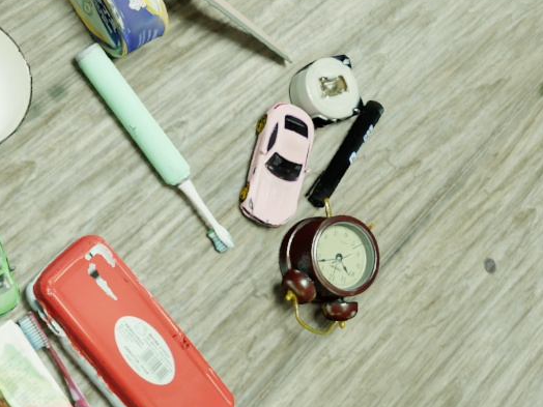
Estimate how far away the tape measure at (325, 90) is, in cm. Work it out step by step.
Opposite edges: (290, 101), (357, 80)
True span parallel to the image plane: about 6.9 cm
Apparent span = sqrt((357 - 290)^2 + (101 - 80)^2) = 70 px
Focal length: about 950 px
Distance from the camera = focal length * true span / apparent span = 950 * 6.9 / 70 = 93.6 cm
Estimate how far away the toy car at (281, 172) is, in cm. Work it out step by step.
Opposite edges: (294, 104), (263, 225)
True span parallel to the image plane: about 11.9 cm
Apparent span = sqrt((294 - 263)^2 + (225 - 104)^2) = 125 px
Distance from the camera = focal length * true span / apparent span = 950 * 11.9 / 125 = 90.4 cm
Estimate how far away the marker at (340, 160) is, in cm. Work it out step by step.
Opposite edges: (377, 102), (313, 206)
True span parallel to the image plane: about 12.2 cm
Apparent span = sqrt((377 - 313)^2 + (206 - 102)^2) = 122 px
Distance from the camera = focal length * true span / apparent span = 950 * 12.2 / 122 = 95.0 cm
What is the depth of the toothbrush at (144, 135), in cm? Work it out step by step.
Opposite edges: (84, 48), (231, 247)
True span parallel to the image plane: about 22.3 cm
Apparent span = sqrt((231 - 84)^2 + (247 - 48)^2) = 247 px
Distance from the camera = focal length * true span / apparent span = 950 * 22.3 / 247 = 85.8 cm
